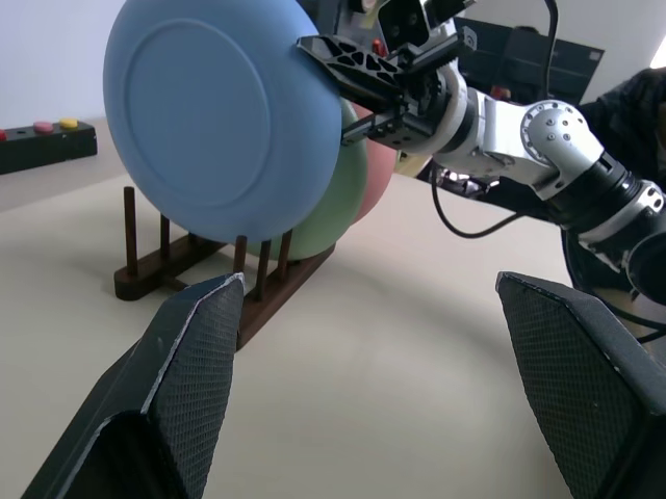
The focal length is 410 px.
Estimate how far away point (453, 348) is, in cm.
36.1
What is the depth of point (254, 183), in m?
0.260
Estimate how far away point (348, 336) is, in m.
0.352
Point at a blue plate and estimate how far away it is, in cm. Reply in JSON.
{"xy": [225, 122], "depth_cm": 24.7}
